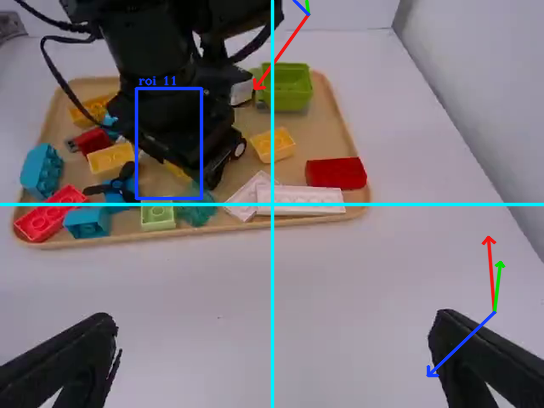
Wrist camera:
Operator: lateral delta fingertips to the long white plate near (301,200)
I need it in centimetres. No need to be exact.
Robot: 3 cm right
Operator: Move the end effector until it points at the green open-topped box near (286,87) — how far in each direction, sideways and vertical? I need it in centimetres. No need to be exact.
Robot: 2 cm right and 2 cm up
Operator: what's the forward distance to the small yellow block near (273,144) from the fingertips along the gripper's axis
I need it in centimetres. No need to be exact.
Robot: 32 cm
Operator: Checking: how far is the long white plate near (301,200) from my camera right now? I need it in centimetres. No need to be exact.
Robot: 36 cm
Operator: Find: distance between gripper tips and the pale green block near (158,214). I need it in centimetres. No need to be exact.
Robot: 27 cm
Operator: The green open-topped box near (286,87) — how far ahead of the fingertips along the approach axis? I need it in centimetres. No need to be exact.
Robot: 42 cm
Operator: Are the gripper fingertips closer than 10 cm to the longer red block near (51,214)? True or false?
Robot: false
